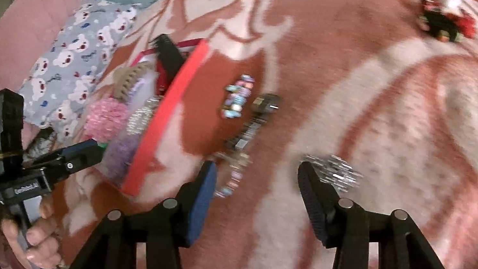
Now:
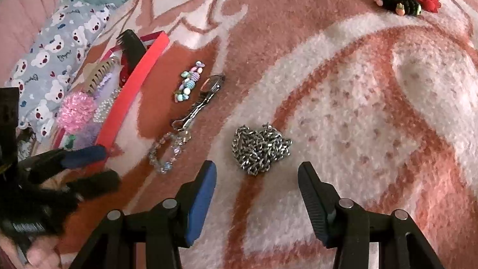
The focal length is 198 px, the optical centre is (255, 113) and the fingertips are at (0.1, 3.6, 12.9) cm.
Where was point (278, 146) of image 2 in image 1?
[346, 178]
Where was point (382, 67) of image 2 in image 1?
[429, 99]
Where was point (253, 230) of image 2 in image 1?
[320, 255]
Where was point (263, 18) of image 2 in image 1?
[311, 34]
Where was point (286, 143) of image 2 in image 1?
[355, 175]
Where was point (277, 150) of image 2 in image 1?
[345, 182]
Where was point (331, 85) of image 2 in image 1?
[388, 116]
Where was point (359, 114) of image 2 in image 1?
[412, 147]
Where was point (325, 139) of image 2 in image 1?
[385, 171]
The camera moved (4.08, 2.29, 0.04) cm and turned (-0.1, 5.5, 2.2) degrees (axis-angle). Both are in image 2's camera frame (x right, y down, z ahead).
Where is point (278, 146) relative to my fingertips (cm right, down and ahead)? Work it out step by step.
Match in image 1: (346, 178)
Lens distortion: too large to triangulate
Depth: about 14.2 cm
Right of the camera = (x - centre x) * depth / focal length = (278 - 255) * 14.2 / 198 = 1.6 cm
Down from the camera = (y - centre y) * depth / focal length = (146 - 113) * 14.2 / 198 = 2.4 cm
Offset = (right, down, depth) - fingertips = (1.6, 2.4, 14.2) - (0.1, 3.6, 12.9) = (1.5, -1.2, 1.3) cm
Would the fingertips close on that exact spot? no
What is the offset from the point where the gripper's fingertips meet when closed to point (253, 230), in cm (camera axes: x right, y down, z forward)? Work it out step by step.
Match in image 1: (320, 255)
Lens distortion: too large to triangulate
Depth: about 11.2 cm
Right of the camera: about -0.1 cm
Down from the camera: about 7.5 cm
Offset = (right, down, depth) - fingertips = (-0.1, 7.5, 11.2) - (0.1, 3.6, 12.9) = (-0.2, 3.9, -1.7) cm
Would the fingertips close on that exact spot? no
